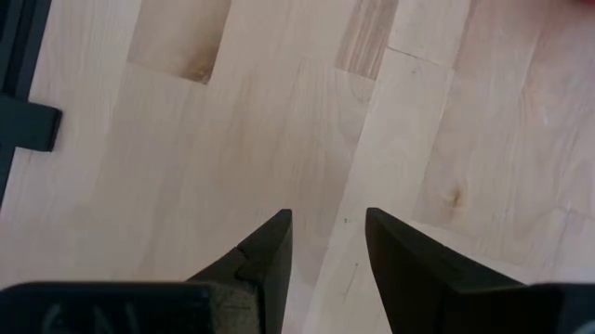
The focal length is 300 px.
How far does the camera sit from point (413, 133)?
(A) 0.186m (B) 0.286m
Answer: (A) 0.186m
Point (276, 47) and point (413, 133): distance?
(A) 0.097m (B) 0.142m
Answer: (A) 0.097m
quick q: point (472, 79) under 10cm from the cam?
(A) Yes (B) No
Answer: (B) No
